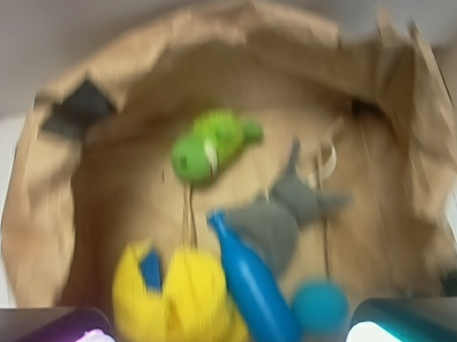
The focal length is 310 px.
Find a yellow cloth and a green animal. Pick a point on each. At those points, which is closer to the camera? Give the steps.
Yellow cloth: at (190, 324), depth ≈ 19.8 cm
Green animal: at (202, 152), depth ≈ 22.1 cm
Compare the depths: 19.8 < 22.1
Closer: yellow cloth
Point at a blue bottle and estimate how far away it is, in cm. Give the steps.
Pixel: (267, 315)
Edge pixels: (231, 294), (271, 274)
Span in pixels = sqrt((271 - 231)^2 + (294 - 274)^2) = 45 px
Real span ≈ 3.2 cm
Distance from the camera = focal length * real span / span in pixels = 310 * 3.2 / 45 = 22.0 cm
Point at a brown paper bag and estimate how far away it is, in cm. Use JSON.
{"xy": [259, 57], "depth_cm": 22.4}
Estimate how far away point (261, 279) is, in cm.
22.1
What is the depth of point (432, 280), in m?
0.153
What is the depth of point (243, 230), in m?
0.227
